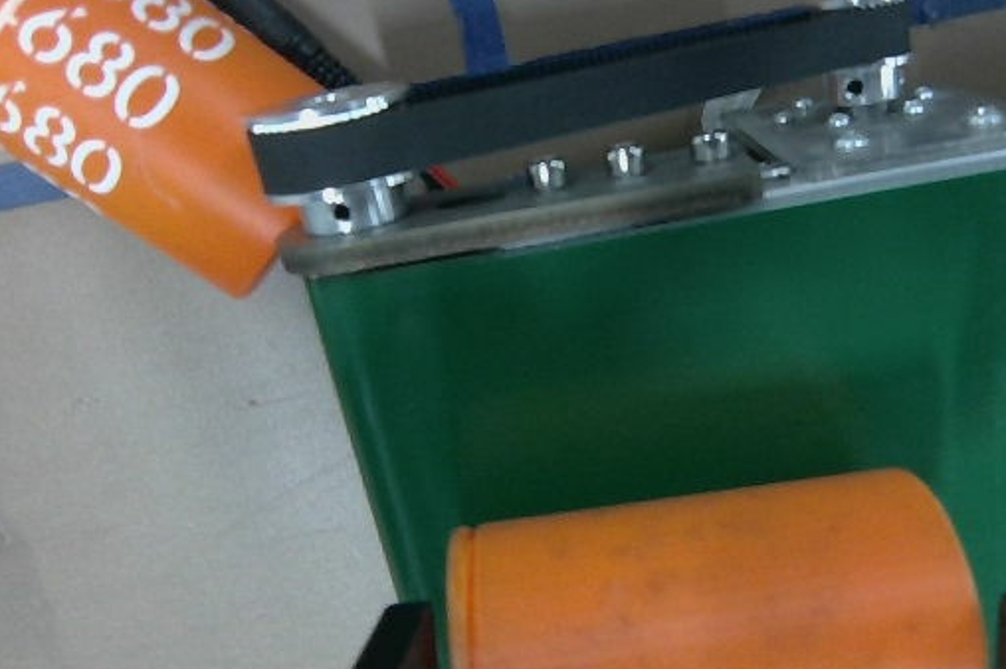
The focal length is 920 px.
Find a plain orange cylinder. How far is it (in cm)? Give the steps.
Pixel: (787, 622)
Opposite edges: (451, 664), (976, 603)
Size in the image = sqrt((976 - 451)**2 + (664 - 603)**2) = 529 px
Physical size ~ 8.4 cm
Depth = focal length * physical size / size in the image = 920 * 8.4 / 529 = 14.6 cm
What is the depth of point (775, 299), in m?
0.161
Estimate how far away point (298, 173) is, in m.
0.144
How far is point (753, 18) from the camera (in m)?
0.211
